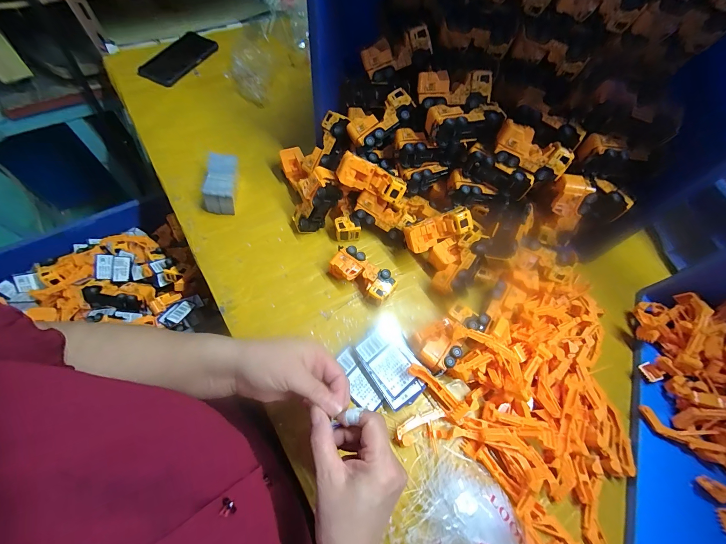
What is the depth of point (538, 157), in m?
0.39
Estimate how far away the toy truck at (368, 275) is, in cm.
44.9
